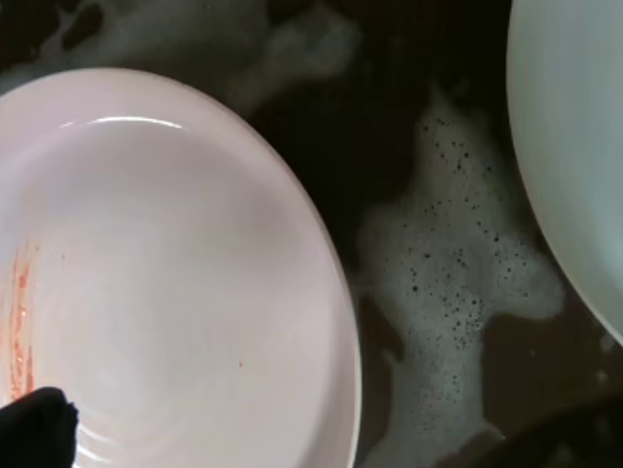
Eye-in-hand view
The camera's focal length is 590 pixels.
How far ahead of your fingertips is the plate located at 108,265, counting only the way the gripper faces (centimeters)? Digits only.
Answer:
10.5
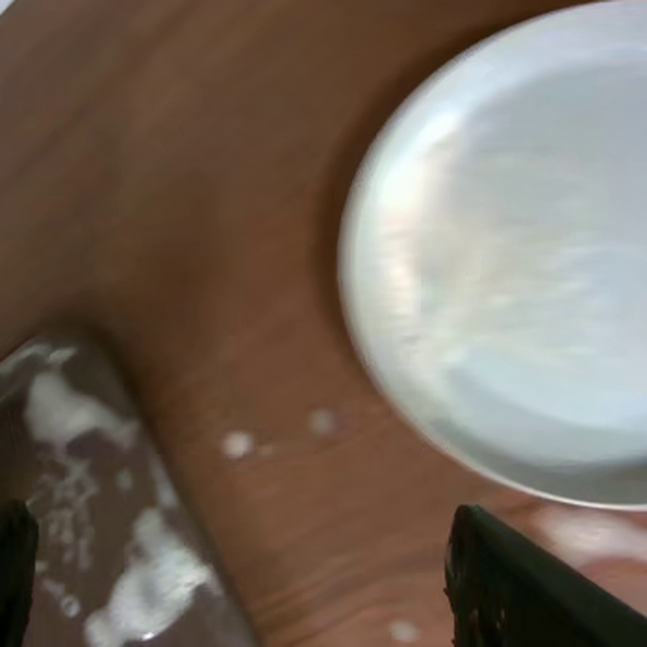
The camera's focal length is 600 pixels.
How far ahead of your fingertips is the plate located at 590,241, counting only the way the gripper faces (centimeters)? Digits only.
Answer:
16.1
